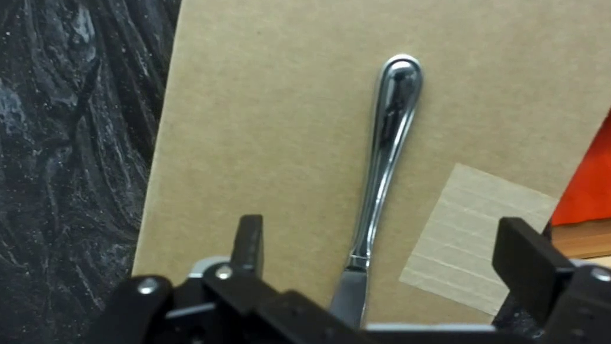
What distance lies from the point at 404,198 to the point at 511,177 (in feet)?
0.178

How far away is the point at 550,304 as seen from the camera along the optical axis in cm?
12.7

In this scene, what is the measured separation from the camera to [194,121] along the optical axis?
0.228 meters

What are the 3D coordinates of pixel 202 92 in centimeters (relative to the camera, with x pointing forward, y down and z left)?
(22.2, -4.1, 5.3)

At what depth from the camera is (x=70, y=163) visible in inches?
13.12

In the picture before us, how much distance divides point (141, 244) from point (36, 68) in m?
0.165

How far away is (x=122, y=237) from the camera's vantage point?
0.348m

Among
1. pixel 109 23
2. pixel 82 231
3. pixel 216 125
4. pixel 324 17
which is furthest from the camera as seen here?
pixel 82 231

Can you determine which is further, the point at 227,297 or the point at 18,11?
the point at 18,11

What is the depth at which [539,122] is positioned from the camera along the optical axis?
212 mm

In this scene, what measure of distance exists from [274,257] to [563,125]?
0.164 meters

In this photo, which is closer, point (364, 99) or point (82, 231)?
point (364, 99)

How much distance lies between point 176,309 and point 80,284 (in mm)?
312

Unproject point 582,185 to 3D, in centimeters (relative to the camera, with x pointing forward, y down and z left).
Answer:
(44.2, 1.4, -28.2)

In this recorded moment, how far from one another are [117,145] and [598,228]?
1.539ft

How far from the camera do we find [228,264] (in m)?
0.117

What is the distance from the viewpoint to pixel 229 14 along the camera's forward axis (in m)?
0.210

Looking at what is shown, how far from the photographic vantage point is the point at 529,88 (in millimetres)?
208

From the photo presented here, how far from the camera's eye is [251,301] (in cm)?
9.8

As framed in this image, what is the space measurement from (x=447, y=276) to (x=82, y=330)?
1.066 ft

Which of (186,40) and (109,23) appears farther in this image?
(109,23)

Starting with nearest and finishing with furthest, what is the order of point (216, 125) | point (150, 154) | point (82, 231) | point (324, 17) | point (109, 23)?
1. point (324, 17)
2. point (216, 125)
3. point (109, 23)
4. point (150, 154)
5. point (82, 231)

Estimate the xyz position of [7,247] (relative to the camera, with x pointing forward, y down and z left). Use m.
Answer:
(0.364, 0.065, 0.255)
